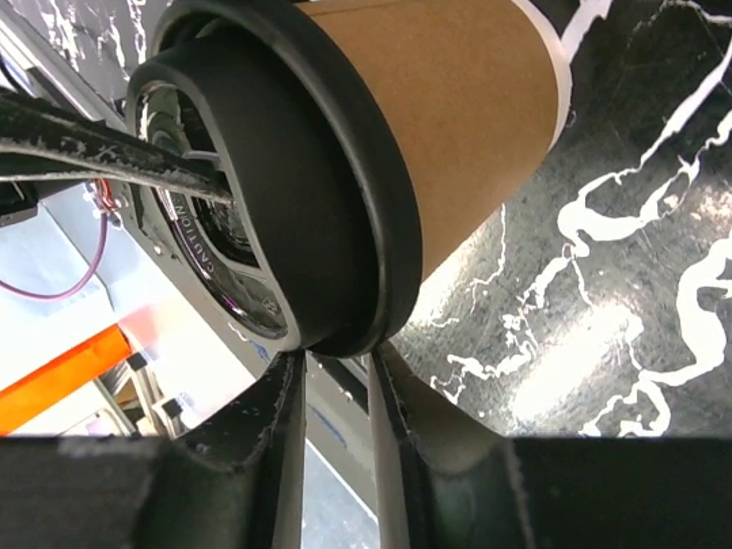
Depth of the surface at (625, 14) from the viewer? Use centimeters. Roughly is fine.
14 centimeters from the camera.
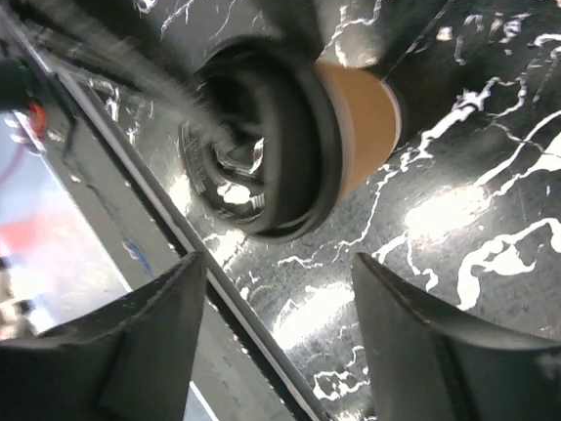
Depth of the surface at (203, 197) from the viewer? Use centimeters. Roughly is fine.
17 centimeters from the camera.
